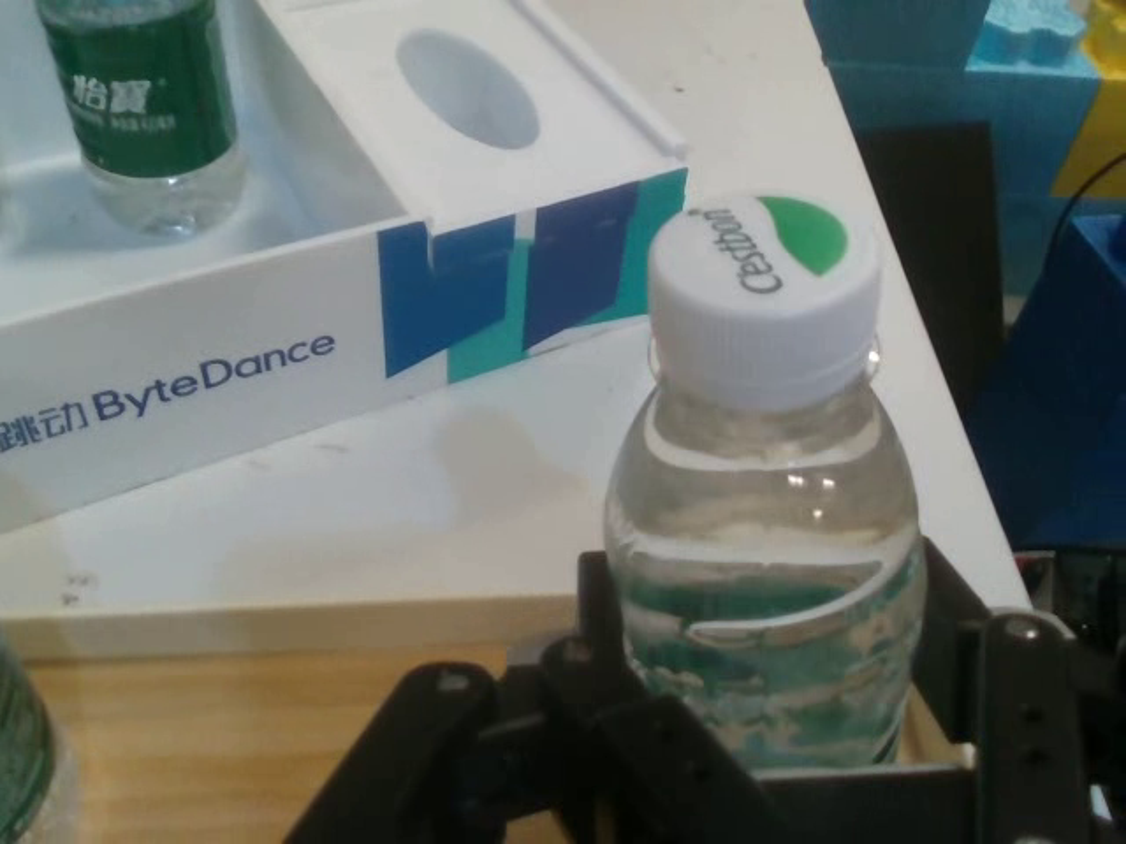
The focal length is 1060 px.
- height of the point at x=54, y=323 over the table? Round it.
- 8 cm
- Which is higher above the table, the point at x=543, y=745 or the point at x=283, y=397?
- the point at x=543, y=745
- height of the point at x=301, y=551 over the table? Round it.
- 0 cm
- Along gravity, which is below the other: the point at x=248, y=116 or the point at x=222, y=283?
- the point at x=248, y=116
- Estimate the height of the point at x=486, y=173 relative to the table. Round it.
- 7 cm
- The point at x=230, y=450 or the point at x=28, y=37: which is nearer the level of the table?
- the point at x=230, y=450
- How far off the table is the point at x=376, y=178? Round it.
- 7 cm
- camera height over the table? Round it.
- 28 cm
